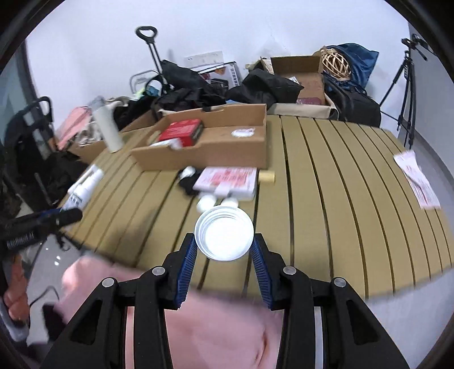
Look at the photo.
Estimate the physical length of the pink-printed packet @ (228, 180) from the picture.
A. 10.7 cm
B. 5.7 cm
A
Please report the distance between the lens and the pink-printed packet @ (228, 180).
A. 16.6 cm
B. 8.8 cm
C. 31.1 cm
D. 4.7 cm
C
